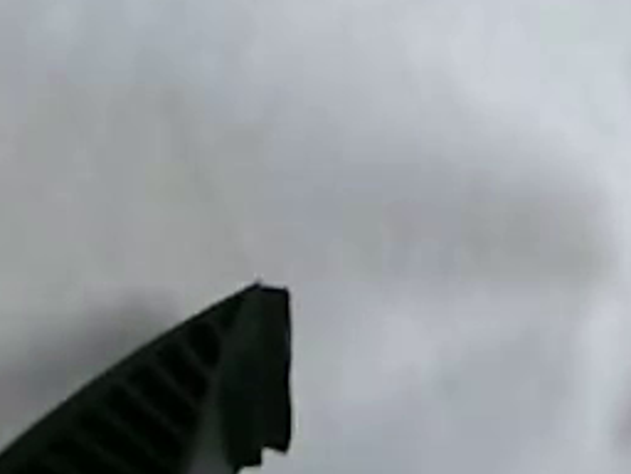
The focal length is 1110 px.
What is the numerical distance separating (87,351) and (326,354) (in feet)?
0.096

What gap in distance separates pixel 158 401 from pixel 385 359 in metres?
0.036

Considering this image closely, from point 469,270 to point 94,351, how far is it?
0.047 meters

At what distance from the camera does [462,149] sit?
13.9 cm

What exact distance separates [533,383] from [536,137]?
0.031m

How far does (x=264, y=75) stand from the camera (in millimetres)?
138

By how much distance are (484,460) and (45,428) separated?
0.058 metres

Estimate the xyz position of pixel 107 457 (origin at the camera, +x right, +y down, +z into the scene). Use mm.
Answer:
(-19, 20, 102)

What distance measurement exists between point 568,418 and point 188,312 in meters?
0.049

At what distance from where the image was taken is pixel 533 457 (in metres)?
0.140

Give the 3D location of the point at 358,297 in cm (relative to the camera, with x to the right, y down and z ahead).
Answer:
(0.5, 0.7, 13.9)

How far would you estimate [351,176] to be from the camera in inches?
5.45

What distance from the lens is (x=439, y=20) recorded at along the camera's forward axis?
0.138 m

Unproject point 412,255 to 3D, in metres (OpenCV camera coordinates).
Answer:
(0.012, 0.002, 0.139)

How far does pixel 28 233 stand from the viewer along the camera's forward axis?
0.450 ft

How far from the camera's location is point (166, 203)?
0.452 ft

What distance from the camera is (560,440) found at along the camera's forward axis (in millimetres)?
140

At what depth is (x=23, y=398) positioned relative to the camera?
0.137 meters
